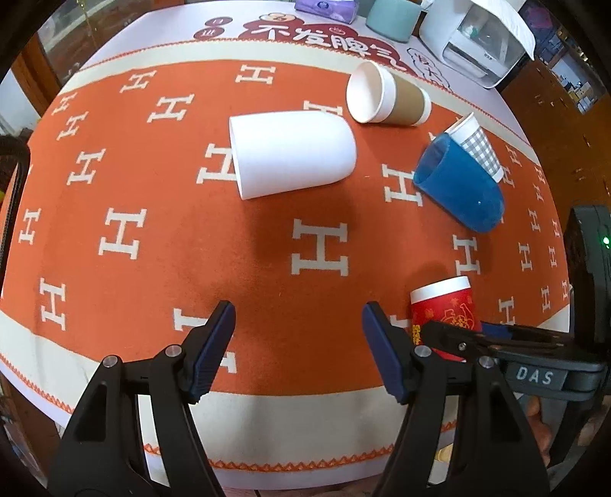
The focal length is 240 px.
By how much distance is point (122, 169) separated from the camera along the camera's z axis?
179 mm

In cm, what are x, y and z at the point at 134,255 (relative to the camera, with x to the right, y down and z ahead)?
(-13.8, 1.2, 16.1)

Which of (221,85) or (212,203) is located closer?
(212,203)

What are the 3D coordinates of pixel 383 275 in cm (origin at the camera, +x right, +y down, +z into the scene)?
(7.3, 2.9, 19.4)

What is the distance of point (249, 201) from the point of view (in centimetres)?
19.2

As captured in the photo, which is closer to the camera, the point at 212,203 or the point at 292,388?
the point at 292,388

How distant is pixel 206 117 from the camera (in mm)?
210

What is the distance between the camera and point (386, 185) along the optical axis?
222 mm

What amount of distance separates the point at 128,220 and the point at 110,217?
24 millimetres

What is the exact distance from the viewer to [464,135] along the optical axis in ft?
0.659

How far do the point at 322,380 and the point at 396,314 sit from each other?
0.085 meters

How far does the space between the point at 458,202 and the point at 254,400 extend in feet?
0.838

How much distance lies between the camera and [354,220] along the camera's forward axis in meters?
0.204

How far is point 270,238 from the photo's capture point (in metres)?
0.186

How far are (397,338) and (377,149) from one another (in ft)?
0.703

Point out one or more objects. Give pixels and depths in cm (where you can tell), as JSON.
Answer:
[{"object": "white cup", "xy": [291, 152], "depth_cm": 15.4}, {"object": "teal cup", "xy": [393, 17]}, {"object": "white appliance", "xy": [481, 41]}, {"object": "purple tissue pack", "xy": [325, 5]}]

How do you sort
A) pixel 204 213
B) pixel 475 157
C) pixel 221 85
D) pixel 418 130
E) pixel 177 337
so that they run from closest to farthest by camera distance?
1. pixel 177 337
2. pixel 204 213
3. pixel 475 157
4. pixel 221 85
5. pixel 418 130

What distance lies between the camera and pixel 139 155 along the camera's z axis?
0.186 m
